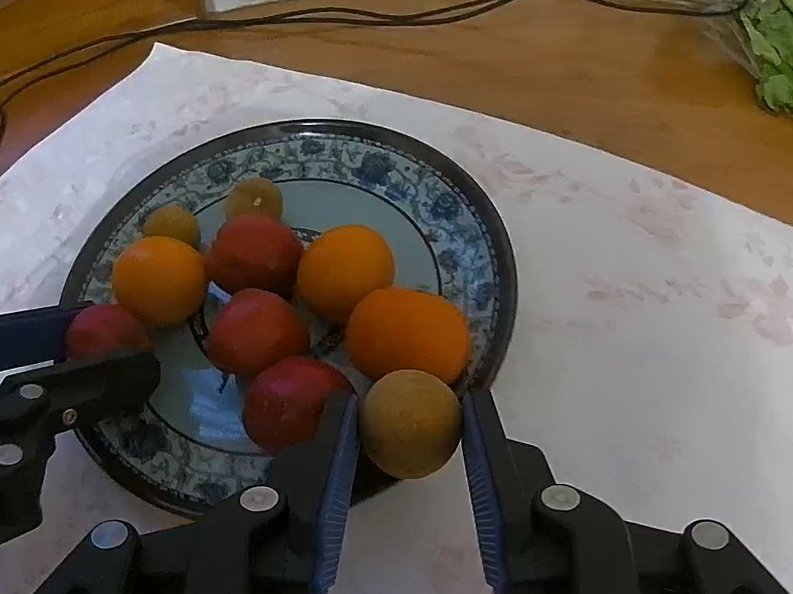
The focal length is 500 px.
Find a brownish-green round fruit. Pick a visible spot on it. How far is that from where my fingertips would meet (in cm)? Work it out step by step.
Where the fingertips would meet: at (415, 415), depth ≈ 12.9 cm
Brownish-green round fruit: at (409, 420), depth ≈ 11.2 cm
Forward = object depth − fingertip depth = 11.2 − 12.9 = -1.7 cm
Right of the fingertips ≈ -0.1 cm
Down from the fingertips ≈ -0.3 cm
Distance = √(forward² + right² + down²) = √((-1.7)² + (-0.1)² + (-0.3)²) = 1.7 cm
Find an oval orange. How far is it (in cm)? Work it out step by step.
Position in the image: (396, 330)
Opposite edges: (346, 330), (469, 339)
Apparent size = √((469 − 346)² + (339 − 330)²) = 123 px
Physical size ≈ 3.5 cm
Distance = focal length × physical size ÷ apparent size = 500 × 3.5 ÷ 123 = 14.2 cm
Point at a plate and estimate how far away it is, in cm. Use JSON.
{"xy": [184, 454], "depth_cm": 14.2}
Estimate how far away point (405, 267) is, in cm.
18.9
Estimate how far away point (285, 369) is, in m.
0.133
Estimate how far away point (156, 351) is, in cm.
16.8
